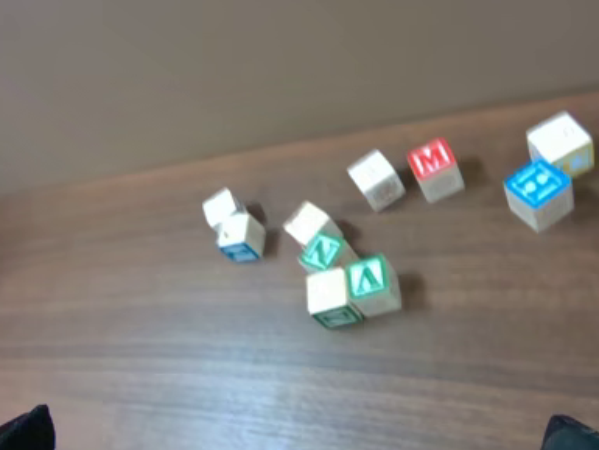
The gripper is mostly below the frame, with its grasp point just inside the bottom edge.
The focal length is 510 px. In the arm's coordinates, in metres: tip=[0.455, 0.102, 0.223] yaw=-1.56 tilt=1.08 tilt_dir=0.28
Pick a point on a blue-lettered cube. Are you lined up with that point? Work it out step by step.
Blue-lettered cube: pixel (539, 186)
Where the gripper would land, going straight down: below the picture
Offset right in the picture ~ 0.074 m
Offset up in the picture ~ 0.196 m
Picture right, in the arm's axes = (cos(yaw), sin(yaw)) = (cos(-1.56), sin(-1.56)) = (0.011, -1.000)
Picture up, in the arm's axes = (-sin(yaw), cos(yaw)) = (1.000, 0.011)
Move = offset right * picture right + offset up * picture up = 0.074 * (0.011, -1.000) + 0.196 * (1.000, 0.011) = (0.197, -0.072) m
Goal = tip + move = (0.455, 0.102) + (0.197, -0.072) = (0.652, 0.030) m
Length of the move = sqrt(0.197**2 + (-0.072)**2) = 0.210 m
Lined up (within 0.02 m)? 0.210 >= 0.02, so no
